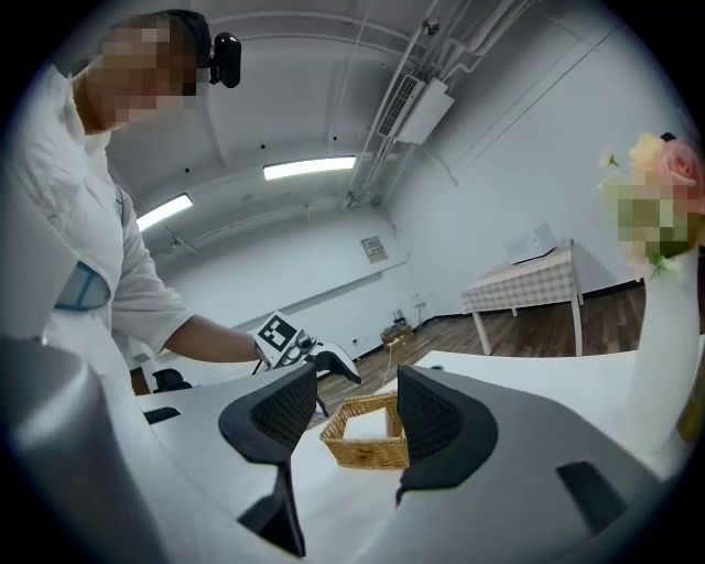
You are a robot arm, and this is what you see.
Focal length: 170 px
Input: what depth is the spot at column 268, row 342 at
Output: About 0.25 m
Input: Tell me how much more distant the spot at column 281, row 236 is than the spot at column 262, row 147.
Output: About 1.27 m
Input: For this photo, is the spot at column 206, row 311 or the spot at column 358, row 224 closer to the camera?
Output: The spot at column 206, row 311
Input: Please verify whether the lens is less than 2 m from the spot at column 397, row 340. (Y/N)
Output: N
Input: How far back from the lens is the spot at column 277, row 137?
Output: About 1.68 m
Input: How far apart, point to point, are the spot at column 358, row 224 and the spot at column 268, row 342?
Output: About 3.54 m
